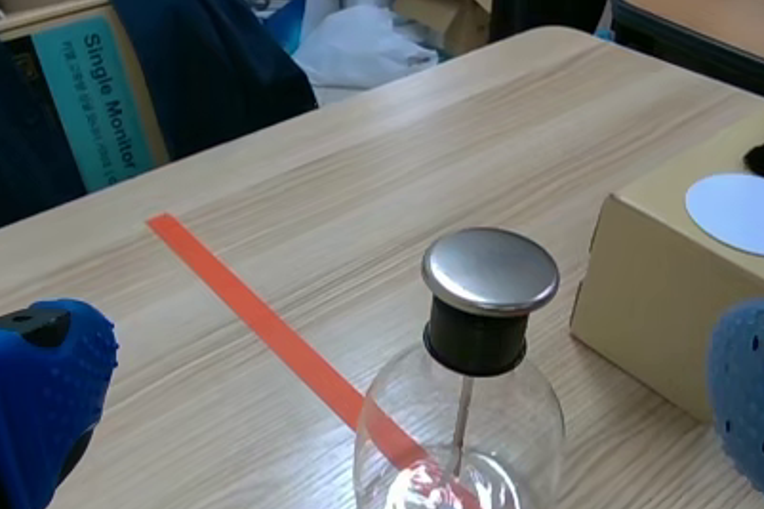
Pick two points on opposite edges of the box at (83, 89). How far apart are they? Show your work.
Physical size ≈ 8.2 cm
Opposite edges: (49, 109), (135, 60)
Size in pixels = √((135 - 49)² + (109 - 60)²) = 99 px
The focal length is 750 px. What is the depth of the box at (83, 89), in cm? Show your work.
Distance = focal length · physical size / size in pixels = 750 · 8.2 / 99 = 62.1 cm
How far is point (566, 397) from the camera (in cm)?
42.5
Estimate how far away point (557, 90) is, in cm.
70.3
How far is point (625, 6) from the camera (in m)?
0.879
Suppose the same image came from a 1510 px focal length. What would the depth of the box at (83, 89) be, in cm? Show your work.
Distance = focal length · physical size / size in pixels = 1510 · 8.2 / 99 = 125.1 cm
